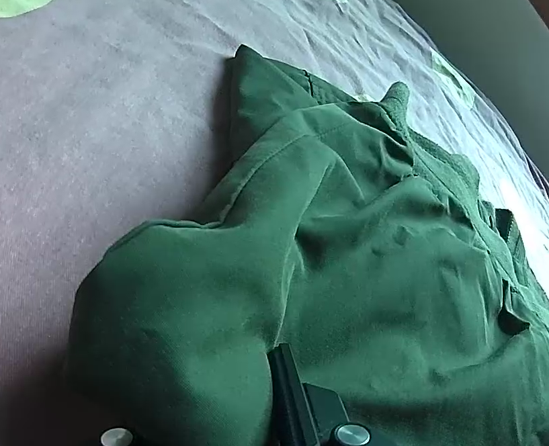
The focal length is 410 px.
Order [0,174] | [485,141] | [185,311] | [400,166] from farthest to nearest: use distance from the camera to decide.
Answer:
[485,141]
[400,166]
[0,174]
[185,311]

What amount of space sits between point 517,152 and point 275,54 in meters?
0.563

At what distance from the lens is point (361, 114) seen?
218 mm

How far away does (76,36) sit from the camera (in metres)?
0.152

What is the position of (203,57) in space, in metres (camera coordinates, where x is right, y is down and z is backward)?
(-0.035, -0.087, -0.201)

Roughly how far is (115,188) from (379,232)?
0.102 meters

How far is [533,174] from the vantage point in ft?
2.149

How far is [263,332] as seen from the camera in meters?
0.095

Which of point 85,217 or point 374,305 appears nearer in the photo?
point 85,217

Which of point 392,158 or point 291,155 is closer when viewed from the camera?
point 291,155

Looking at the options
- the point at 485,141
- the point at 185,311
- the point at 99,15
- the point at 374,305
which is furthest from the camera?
the point at 485,141

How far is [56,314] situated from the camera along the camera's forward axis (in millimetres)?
99

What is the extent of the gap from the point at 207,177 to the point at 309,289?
60mm

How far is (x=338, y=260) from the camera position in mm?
147

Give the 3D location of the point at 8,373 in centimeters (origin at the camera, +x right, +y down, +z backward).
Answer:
(-6.6, 3.7, -8.3)

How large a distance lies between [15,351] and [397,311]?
4.82 inches

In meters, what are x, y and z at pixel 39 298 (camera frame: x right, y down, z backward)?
(-0.063, 0.020, -0.098)

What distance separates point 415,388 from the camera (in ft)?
0.409

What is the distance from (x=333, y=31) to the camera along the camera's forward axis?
0.338 m

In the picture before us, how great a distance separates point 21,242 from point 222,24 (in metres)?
0.186

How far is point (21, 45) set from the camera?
0.431ft

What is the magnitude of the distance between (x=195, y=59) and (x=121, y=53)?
43 millimetres
